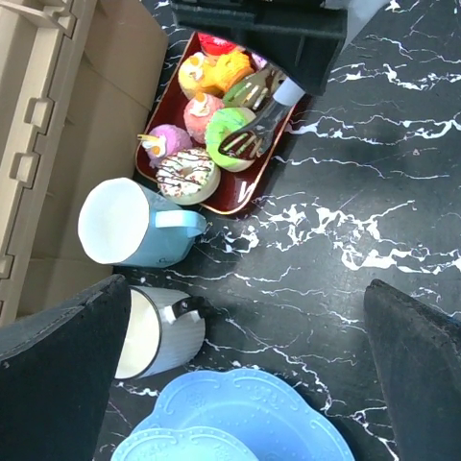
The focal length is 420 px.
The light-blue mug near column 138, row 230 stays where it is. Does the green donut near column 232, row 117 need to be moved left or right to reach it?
left

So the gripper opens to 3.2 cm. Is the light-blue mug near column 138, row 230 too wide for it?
yes

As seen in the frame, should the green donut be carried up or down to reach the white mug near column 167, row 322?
down

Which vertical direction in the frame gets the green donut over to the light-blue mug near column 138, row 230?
down

